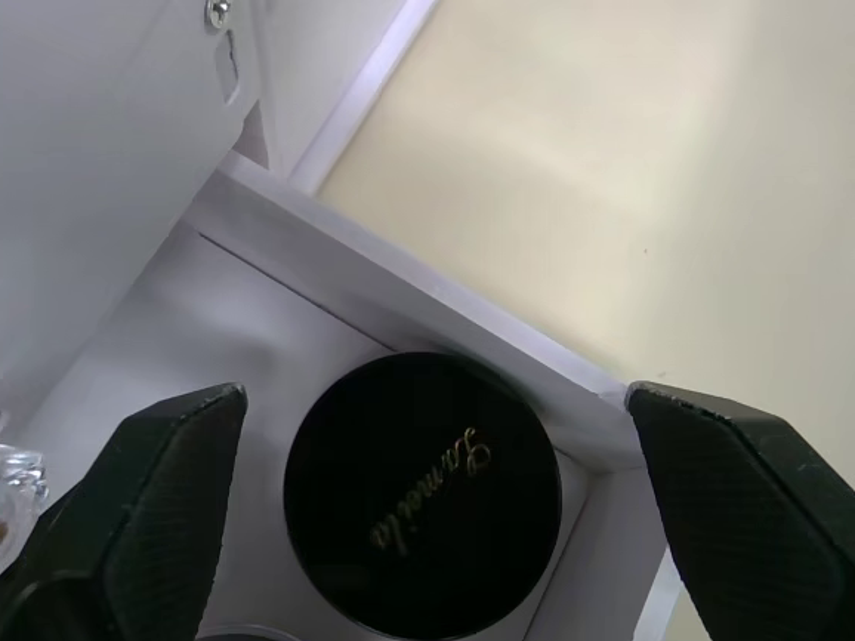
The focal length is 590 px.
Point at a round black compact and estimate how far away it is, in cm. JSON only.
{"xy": [422, 499], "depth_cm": 10.6}
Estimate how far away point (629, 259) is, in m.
0.177
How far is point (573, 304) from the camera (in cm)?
17.1
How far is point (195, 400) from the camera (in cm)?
8.4
